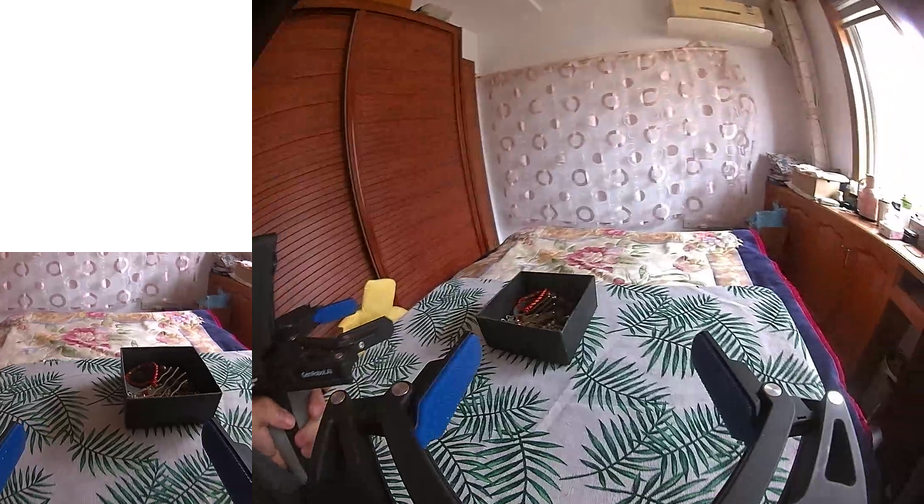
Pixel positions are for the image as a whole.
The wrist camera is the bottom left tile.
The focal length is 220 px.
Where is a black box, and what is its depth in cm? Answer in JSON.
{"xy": [171, 406], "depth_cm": 26.5}
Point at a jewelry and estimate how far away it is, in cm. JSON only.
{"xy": [159, 380], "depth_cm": 32.6}
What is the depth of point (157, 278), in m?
2.067
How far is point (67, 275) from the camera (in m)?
1.953
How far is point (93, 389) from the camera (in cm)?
36.2
